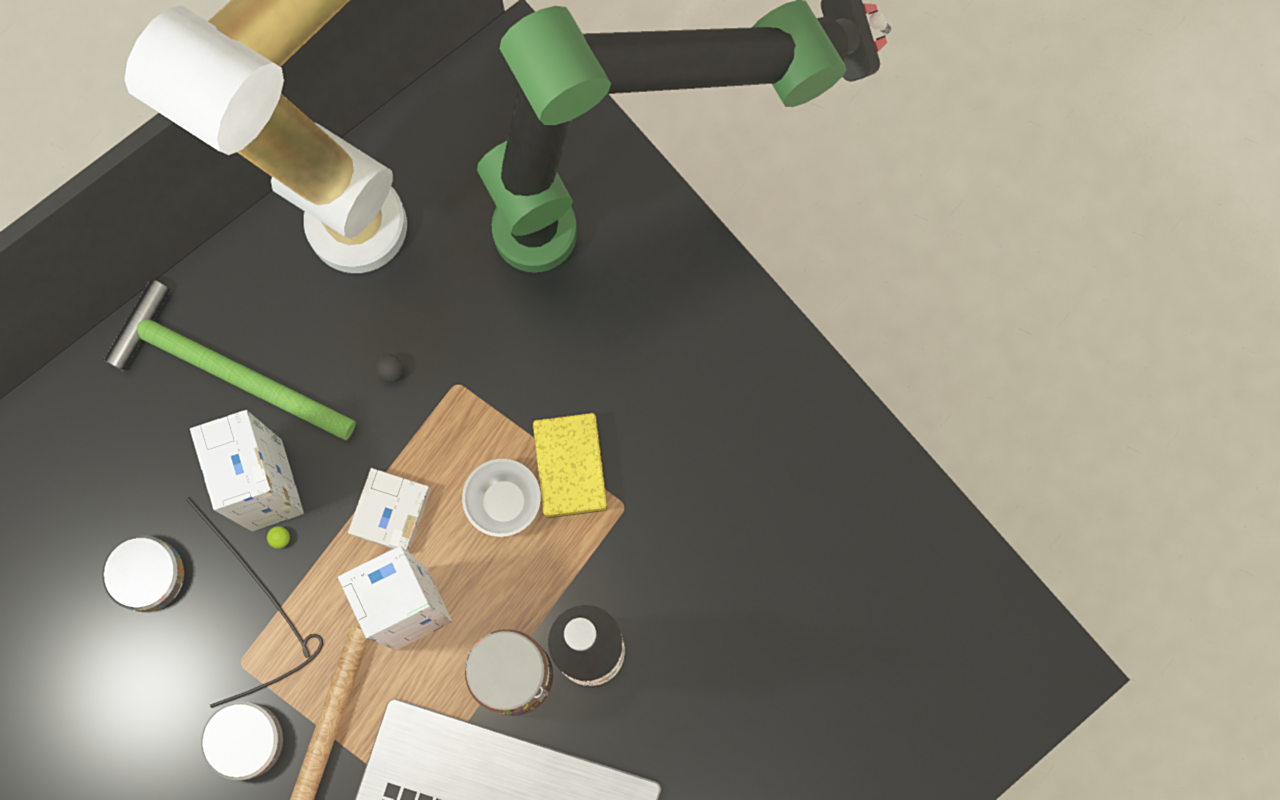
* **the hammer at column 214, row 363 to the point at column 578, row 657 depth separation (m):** 0.3
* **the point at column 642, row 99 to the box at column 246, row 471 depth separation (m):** 1.1
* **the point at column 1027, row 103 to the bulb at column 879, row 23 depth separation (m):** 1.0
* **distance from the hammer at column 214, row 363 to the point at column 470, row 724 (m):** 0.5
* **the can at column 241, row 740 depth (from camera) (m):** 1.8
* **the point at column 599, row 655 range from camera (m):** 1.6
